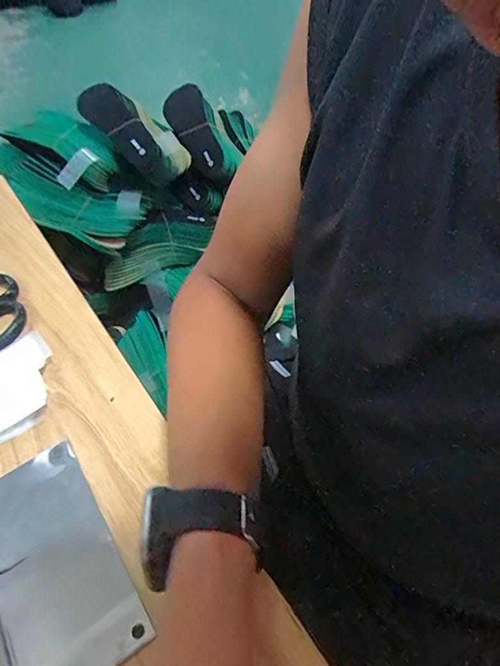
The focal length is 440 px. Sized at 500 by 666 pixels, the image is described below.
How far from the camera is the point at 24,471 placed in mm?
311

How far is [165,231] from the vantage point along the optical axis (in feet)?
3.089

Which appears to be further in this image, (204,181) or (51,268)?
(204,181)

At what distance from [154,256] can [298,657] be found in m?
0.826

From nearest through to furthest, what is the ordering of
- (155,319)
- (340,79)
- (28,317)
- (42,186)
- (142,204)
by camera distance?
(340,79), (28,317), (42,186), (142,204), (155,319)

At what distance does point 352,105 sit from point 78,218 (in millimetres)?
731

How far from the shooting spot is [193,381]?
292 millimetres

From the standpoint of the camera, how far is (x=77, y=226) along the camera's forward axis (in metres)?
0.851

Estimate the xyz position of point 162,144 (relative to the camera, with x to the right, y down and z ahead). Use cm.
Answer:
(-17.1, -36.7, 86.3)

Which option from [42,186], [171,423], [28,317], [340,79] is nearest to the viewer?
[340,79]

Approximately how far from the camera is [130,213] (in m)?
0.891

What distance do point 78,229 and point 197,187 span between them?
261 millimetres

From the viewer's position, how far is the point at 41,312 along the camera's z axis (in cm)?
39.9

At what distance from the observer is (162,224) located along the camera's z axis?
3.062 feet

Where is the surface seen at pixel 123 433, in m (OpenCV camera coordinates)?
(-0.093, 0.073, 0.324)

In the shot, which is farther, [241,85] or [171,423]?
[241,85]

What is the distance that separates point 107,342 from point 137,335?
1.961 ft

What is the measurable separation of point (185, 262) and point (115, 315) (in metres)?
0.193

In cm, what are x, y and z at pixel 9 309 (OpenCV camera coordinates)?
(-21.6, -2.1, 39.8)

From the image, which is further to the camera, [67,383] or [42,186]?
[42,186]

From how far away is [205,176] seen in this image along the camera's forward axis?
3.078ft

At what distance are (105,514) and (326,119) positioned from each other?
274 millimetres

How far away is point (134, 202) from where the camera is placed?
34.70 inches
